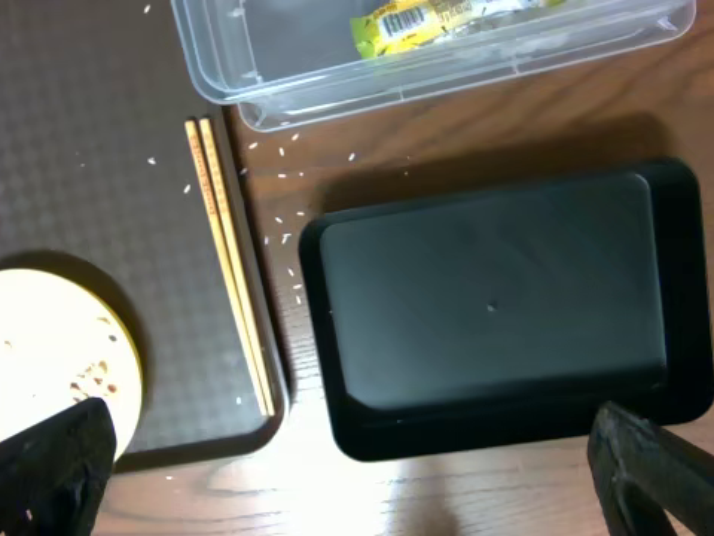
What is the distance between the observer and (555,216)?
360 mm

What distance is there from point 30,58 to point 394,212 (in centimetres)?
30.9

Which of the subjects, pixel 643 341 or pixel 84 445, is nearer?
pixel 84 445

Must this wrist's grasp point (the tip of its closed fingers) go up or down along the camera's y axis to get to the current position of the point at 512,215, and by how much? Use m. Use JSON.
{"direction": "up", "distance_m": 0.074}

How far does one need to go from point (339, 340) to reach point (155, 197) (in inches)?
7.26

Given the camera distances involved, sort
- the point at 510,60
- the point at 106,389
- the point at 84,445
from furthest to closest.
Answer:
the point at 106,389
the point at 510,60
the point at 84,445

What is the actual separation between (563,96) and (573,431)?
0.808ft

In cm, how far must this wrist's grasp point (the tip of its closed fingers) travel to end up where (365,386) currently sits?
29.9

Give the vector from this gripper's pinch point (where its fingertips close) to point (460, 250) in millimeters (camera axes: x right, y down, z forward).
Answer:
(81, -47, 272)

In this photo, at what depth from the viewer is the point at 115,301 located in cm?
39.0

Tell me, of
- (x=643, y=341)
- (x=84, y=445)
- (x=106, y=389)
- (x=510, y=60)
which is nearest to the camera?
(x=84, y=445)

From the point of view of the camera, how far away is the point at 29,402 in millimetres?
401

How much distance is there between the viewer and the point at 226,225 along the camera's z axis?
372 millimetres

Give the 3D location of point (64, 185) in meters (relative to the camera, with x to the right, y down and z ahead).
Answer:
(-0.235, -0.066, 0.379)

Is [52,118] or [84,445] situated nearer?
[84,445]

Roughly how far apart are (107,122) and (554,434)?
0.415m

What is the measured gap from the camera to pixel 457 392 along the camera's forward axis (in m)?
0.384

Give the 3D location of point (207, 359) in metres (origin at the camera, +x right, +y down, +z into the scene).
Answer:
(-0.123, 0.075, 0.393)

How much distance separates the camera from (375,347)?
382 mm

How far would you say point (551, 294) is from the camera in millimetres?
368

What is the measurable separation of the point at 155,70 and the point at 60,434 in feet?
1.156

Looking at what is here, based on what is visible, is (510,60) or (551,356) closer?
(510,60)

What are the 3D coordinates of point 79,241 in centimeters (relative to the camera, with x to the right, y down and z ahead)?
(-22.6, -2.1, 38.5)

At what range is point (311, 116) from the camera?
363mm

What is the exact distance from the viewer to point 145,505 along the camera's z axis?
417 millimetres

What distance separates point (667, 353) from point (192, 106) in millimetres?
406

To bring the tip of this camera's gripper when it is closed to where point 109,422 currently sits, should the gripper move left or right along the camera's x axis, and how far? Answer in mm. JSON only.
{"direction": "left", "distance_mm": 47}
